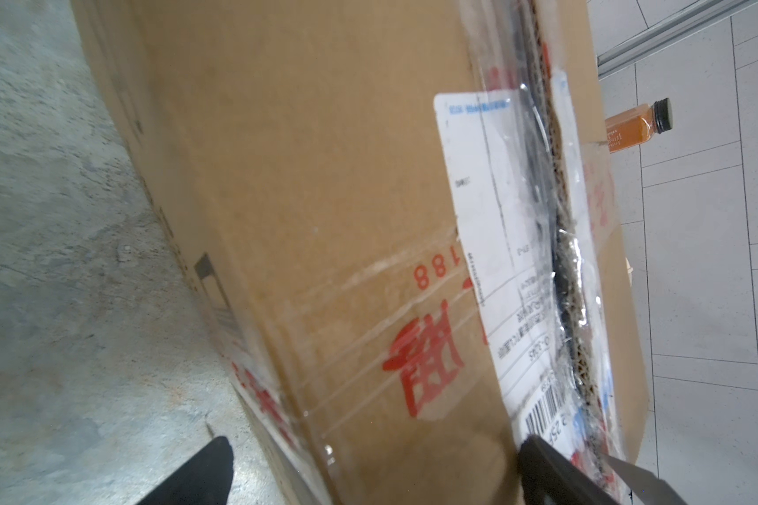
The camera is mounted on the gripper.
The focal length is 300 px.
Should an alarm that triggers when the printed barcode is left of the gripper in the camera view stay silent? yes
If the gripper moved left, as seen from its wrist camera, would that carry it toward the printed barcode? no
